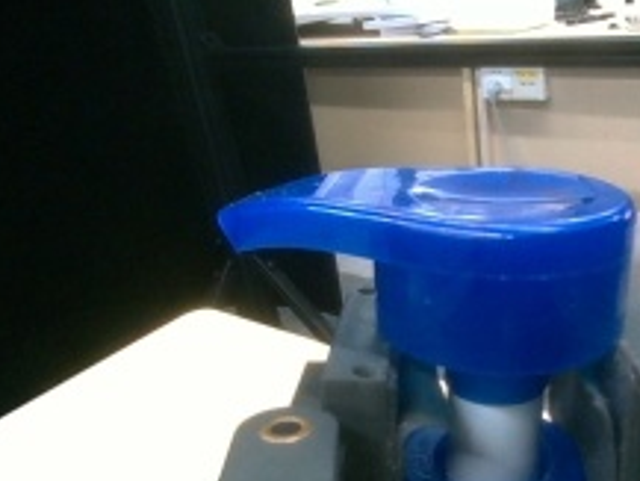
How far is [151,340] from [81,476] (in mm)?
185

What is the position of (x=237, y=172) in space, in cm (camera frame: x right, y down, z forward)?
(-18.2, -15.4, 154.0)

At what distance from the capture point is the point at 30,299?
1.370m

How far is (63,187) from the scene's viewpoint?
54.21 inches

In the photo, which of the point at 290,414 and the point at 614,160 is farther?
the point at 614,160

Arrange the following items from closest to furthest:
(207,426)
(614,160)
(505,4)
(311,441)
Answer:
(311,441)
(207,426)
(614,160)
(505,4)

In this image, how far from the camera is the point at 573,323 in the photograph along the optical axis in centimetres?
7.0

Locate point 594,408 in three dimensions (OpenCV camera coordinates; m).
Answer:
(0.036, 0.022, 0.078)

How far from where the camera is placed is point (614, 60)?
884 millimetres

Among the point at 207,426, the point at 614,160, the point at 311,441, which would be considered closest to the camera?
the point at 311,441

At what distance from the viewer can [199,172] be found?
153.6cm

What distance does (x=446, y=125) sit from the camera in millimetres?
1656

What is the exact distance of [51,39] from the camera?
1325 millimetres

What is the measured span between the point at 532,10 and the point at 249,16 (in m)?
0.648

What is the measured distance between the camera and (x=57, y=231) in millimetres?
1385

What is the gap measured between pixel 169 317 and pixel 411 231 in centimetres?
156.6

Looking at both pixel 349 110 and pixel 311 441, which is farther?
pixel 349 110

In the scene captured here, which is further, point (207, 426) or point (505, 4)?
point (505, 4)

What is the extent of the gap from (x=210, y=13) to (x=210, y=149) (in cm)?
28.1

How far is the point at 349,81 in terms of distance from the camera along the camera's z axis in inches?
72.09

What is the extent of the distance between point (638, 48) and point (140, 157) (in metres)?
1.036

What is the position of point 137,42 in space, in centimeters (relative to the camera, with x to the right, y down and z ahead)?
(-36.9, -40.7, 143.1)

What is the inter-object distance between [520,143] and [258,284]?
0.727 meters
